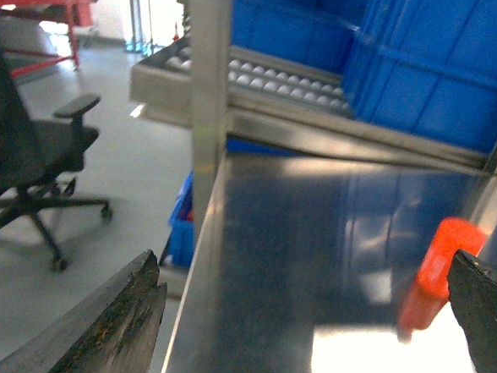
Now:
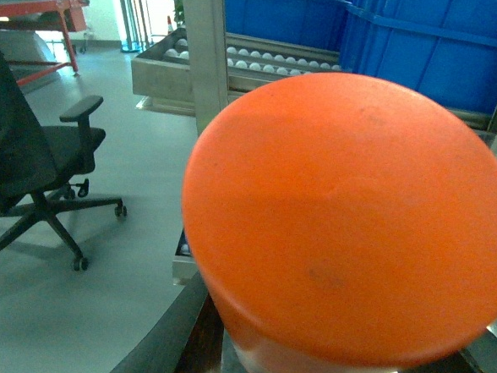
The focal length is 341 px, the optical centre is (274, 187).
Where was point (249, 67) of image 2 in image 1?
[250, 83]
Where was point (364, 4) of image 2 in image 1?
[371, 32]
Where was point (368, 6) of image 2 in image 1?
[375, 34]
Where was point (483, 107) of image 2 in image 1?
[481, 147]
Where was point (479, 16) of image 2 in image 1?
[484, 57]
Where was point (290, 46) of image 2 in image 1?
[294, 65]
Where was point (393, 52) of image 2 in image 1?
[396, 83]
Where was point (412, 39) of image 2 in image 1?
[416, 72]
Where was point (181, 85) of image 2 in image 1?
[179, 97]
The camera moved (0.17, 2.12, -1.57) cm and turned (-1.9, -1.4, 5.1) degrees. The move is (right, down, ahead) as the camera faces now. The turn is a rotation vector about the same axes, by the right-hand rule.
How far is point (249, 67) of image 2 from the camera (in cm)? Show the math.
Match in image 1: (250, 83)
Lens distortion: small
With the camera's turn undone = (250, 83) rotated by (1.9, 1.4, -5.1) degrees = (248, 73)
Parallax in y = 73 - 67 = 6 px, too small to triangulate
Depth ≈ 88.0 cm
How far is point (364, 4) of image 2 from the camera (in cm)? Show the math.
Match in image 1: (371, 32)
Lens distortion: small
With the camera's turn undone = (371, 32) rotated by (1.9, 1.4, -5.1) degrees = (367, 8)
Parallax in y = 8 - 4 = 4 px, too small to triangulate
Depth ≈ 76.7 cm
